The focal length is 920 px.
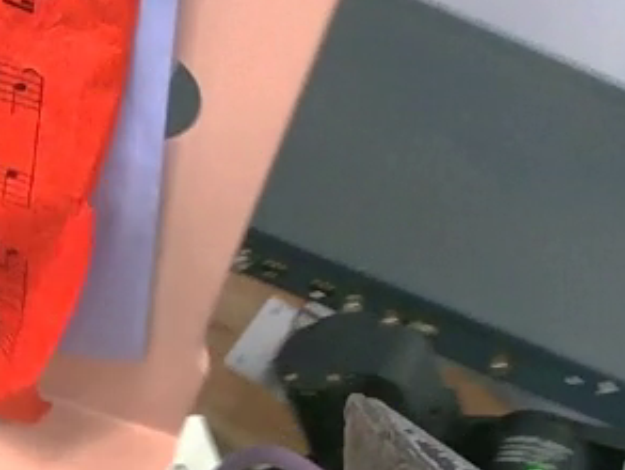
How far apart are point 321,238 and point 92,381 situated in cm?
31.1

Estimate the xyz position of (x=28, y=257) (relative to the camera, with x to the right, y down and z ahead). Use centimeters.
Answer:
(-5.7, 0.4, 17.9)

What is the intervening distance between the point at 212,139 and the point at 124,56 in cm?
2.5

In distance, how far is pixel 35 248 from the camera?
0.178m

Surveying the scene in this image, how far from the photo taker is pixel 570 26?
0.876m

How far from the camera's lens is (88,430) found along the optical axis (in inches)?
8.88

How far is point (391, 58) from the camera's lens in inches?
26.02

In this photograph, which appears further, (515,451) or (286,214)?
(286,214)

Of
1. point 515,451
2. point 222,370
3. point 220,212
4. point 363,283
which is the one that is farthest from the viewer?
point 222,370

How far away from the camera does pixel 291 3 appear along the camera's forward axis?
156mm

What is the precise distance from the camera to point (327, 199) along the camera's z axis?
1.793 ft

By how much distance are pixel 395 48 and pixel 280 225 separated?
20.8cm

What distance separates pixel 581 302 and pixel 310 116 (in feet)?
0.643

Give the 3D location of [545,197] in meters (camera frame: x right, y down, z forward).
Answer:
(0.145, -0.022, 0.622)

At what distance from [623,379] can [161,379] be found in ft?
1.268

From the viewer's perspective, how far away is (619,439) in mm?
443

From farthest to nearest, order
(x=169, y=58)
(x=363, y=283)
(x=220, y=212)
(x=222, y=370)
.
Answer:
(x=222, y=370)
(x=363, y=283)
(x=220, y=212)
(x=169, y=58)

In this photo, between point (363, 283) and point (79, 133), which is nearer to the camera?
point (79, 133)

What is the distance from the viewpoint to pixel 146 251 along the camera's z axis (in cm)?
18.8

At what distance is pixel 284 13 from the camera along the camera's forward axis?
157mm

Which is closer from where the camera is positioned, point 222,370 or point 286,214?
point 286,214

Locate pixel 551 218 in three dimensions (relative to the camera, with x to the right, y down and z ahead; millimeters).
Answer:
(147, -9, 611)

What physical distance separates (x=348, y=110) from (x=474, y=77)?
4.79 inches
